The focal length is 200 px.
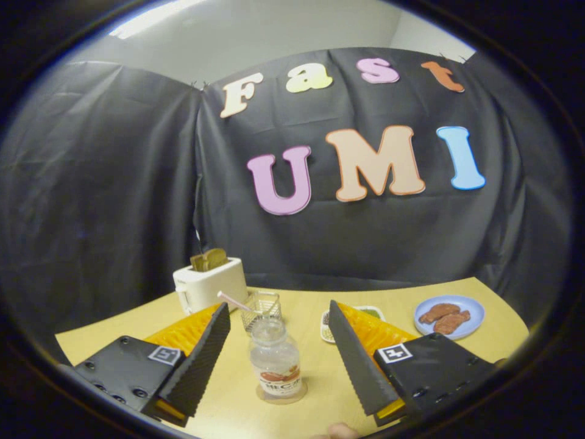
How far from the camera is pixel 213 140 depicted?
107.0cm

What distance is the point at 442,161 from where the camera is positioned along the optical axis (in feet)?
1.855

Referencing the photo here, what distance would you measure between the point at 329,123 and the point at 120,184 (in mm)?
1065

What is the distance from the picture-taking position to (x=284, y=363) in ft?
0.546

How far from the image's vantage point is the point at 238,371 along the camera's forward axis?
25.7cm

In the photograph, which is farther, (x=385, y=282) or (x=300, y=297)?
(x=385, y=282)

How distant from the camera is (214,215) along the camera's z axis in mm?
1087

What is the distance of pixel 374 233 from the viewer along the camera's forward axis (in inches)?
27.79

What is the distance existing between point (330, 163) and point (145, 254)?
1051mm

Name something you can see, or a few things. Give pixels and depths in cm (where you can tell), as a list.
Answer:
- coaster (282, 394)
- bottle (275, 361): 16.6 cm

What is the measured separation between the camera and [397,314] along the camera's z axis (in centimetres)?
39.1

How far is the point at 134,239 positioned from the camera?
80.1 centimetres

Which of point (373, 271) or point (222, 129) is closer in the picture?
point (373, 271)

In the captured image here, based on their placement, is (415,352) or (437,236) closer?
(415,352)

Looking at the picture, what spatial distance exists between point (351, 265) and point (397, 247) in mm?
203

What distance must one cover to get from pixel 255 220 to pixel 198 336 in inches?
35.06

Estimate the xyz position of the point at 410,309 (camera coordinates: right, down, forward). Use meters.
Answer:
(0.307, 0.260, 0.399)

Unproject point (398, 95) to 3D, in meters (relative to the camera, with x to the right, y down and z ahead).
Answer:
(0.460, -0.613, 0.598)
